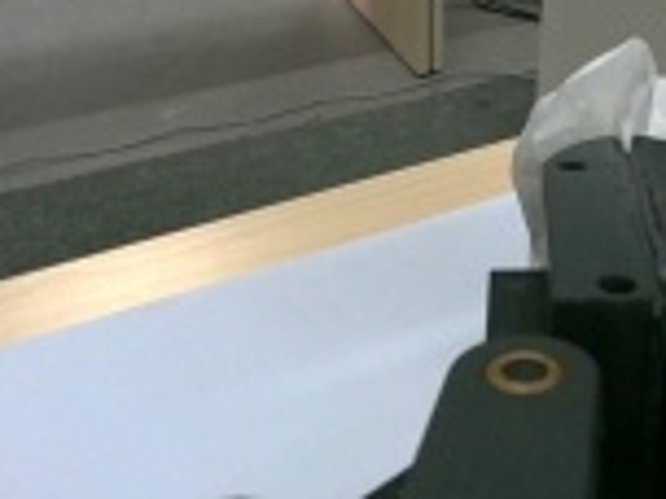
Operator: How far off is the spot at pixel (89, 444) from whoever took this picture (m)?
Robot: 0.435 m
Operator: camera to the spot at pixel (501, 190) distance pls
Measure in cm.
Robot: 56.2 cm
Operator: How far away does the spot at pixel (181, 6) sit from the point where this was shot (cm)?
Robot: 230.4 cm
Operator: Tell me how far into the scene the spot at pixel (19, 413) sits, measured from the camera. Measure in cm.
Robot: 45.2 cm
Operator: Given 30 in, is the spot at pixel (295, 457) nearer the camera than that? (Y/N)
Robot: Y
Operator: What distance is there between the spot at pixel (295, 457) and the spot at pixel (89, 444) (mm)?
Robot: 86 mm
